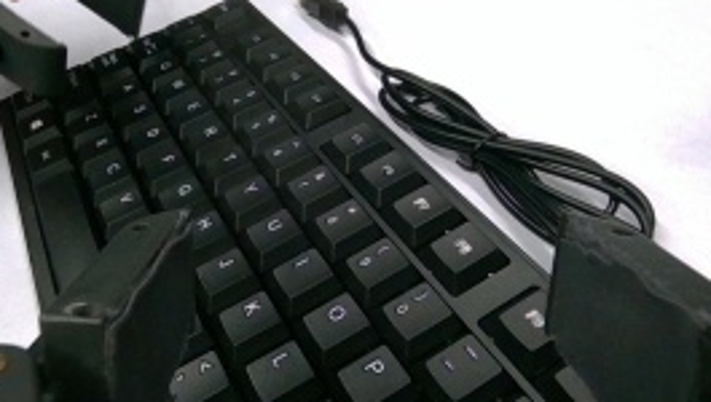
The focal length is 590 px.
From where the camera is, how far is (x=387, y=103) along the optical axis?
0.237 metres

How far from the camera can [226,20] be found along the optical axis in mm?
272

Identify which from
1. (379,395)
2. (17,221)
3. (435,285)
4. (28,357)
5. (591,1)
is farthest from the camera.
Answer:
(591,1)

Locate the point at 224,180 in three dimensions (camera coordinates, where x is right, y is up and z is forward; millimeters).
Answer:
(-45, 7, 196)

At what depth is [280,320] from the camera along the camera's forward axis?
15.4 centimetres

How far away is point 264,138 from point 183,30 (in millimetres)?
96

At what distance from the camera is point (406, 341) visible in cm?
14.6

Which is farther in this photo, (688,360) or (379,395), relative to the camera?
(379,395)

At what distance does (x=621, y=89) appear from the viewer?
239 mm

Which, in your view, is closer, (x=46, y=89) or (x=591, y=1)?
(x=46, y=89)

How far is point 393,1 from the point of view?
12.12 inches

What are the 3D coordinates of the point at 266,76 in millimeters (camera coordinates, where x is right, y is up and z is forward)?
(-36, 51, 235)

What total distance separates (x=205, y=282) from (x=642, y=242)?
0.386 ft

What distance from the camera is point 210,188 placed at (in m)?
0.199

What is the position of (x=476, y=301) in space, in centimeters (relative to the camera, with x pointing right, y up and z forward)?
(3.1, -2.6, 15.5)

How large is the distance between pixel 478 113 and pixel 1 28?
0.173m

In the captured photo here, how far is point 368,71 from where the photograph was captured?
10.48 inches

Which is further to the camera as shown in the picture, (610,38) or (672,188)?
(610,38)

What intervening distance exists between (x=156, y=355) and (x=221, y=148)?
0.140 metres

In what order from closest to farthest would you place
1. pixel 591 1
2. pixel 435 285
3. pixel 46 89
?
pixel 435 285 < pixel 46 89 < pixel 591 1

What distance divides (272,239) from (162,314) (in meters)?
0.097

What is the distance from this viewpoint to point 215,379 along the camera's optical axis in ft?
0.474

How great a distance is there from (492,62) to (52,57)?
177 millimetres
